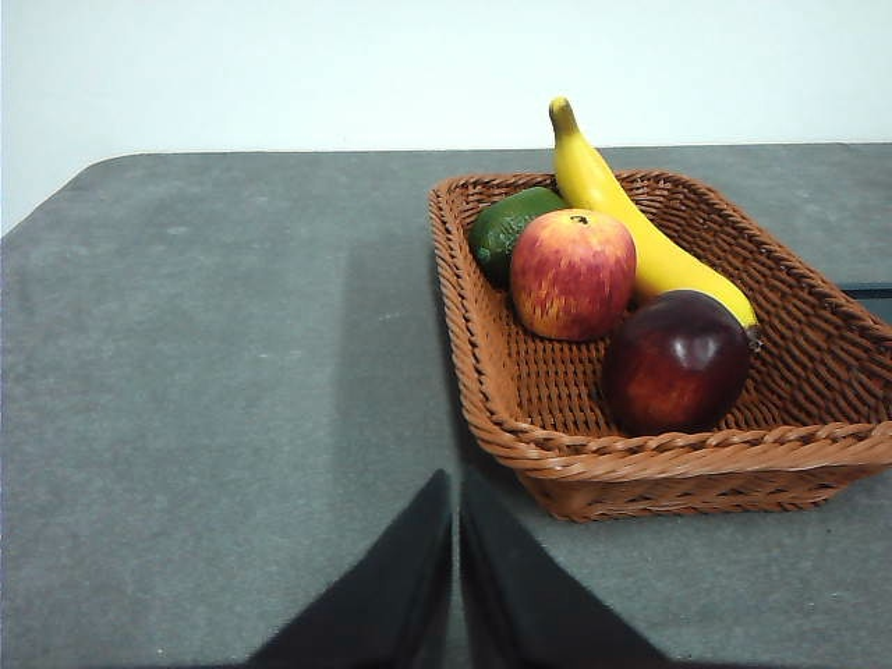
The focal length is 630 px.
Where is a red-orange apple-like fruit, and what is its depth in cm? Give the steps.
Location: (574, 254)
Edge pixels: (567, 339), (577, 210)
Size in pixels = √((577 − 567)² + (339 − 210)²) = 129 px
Actual size ≈ 7.2 cm
Distance = focal length × actual size ÷ size in pixels = 630 × 7.2 ÷ 129 = 35.2 cm
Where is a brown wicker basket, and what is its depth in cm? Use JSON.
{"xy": [806, 431], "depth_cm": 22.5}
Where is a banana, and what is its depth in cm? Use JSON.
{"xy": [587, 181], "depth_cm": 41.0}
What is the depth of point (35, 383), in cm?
34.0
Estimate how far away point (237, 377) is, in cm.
35.0
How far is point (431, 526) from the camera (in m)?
0.097
